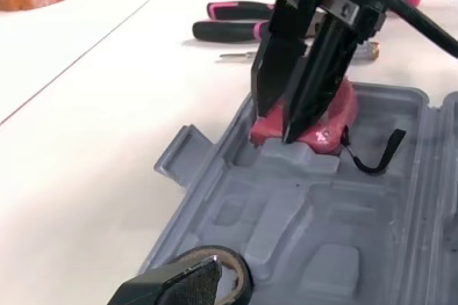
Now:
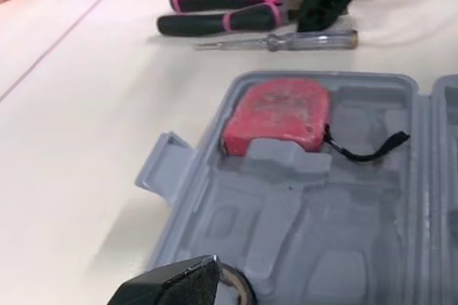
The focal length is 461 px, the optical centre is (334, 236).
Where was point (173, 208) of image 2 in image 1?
[186, 195]
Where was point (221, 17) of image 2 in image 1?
[252, 26]
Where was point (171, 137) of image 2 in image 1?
[191, 130]
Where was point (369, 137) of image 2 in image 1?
[376, 143]
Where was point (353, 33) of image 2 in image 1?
[375, 45]
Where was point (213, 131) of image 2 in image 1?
[231, 129]
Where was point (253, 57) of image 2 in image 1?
hidden
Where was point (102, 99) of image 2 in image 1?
[134, 93]
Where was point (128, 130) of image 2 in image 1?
[154, 123]
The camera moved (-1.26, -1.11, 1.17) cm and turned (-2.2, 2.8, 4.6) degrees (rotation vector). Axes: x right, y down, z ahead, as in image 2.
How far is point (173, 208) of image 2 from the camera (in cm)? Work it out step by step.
In image 1: (186, 195)
Lens distortion: small
Without the rotation = (186, 195) rotated by (2.2, -2.8, -4.6) degrees = (157, 189)
Disparity in y = 189 - 208 = -19 px
Pixels from centre = 189 - 236 = -47 px
Depth = (focal length · move down - pixels from centre · move ahead) / disparity = (461 · (-1.11) - (-47) · 1.17) / (-19) = (-511.71 - (-54.99)) / (-19) = -456.72 / (-19) = 24.0 cm
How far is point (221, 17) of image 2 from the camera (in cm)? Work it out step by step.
In image 1: (252, 26)
Lens distortion: small
Without the rotation = (252, 26) rotated by (2.2, -2.8, -4.6) degrees = (209, 10)
Disparity in x = 209 - 221 = -12 px
Pixels from centre = 209 - 334 = -125 px
Depth = (focal length · move right - pixels from centre · move ahead) / disparity = (461 · (-1.26) - (-125) · 1.17) / (-12) = (-580.86 - (-146.25)) / (-12) = -434.61 / (-12) = 36.2 cm
